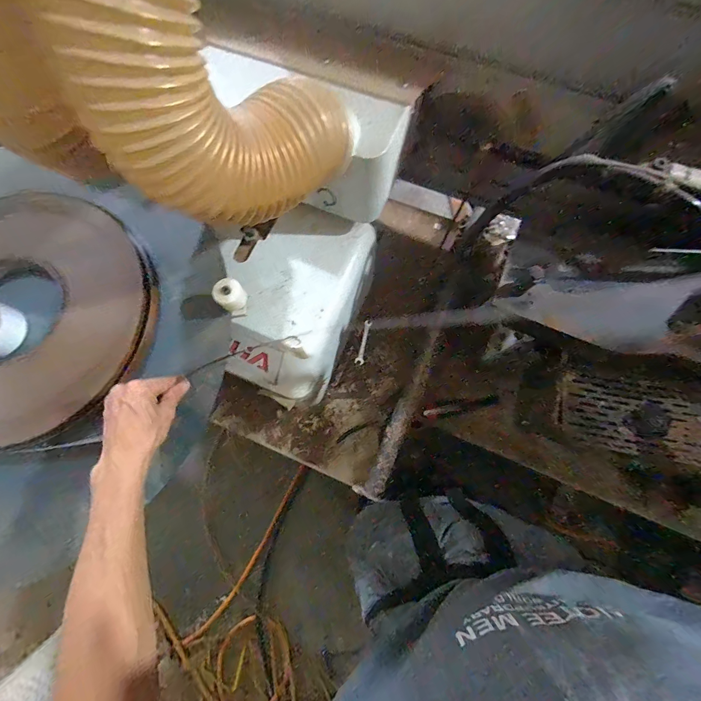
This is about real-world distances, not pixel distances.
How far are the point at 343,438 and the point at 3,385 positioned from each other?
0.615 meters

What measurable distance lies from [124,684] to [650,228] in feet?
2.509

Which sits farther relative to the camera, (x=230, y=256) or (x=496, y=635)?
(x=230, y=256)

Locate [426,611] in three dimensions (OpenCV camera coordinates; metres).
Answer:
(0.073, 0.250, 0.311)

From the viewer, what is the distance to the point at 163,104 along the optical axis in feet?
0.790

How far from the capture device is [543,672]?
0.199 metres

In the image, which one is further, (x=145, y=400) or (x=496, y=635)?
(x=145, y=400)

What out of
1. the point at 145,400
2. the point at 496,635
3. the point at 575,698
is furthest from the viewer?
the point at 145,400

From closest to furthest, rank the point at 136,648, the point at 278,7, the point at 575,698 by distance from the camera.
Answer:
the point at 575,698
the point at 136,648
the point at 278,7

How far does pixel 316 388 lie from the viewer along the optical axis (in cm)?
63.5

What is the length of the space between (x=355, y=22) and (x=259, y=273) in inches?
16.31

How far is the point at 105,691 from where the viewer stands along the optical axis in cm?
25.0

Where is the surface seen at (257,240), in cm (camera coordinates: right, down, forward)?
(-16.8, -20.1, 58.9)

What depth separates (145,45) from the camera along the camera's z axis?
0.722 feet

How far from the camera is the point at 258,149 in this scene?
0.992 ft

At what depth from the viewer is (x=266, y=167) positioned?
309mm

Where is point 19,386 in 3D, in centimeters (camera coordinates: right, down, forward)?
(-52.9, 5.8, 51.9)

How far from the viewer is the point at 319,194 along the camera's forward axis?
53.3 centimetres

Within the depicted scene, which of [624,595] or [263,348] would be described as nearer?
[624,595]

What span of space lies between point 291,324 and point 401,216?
0.508m

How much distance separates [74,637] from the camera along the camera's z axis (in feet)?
0.884

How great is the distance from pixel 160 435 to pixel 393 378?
1.732 ft

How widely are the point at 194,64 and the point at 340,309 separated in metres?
0.395
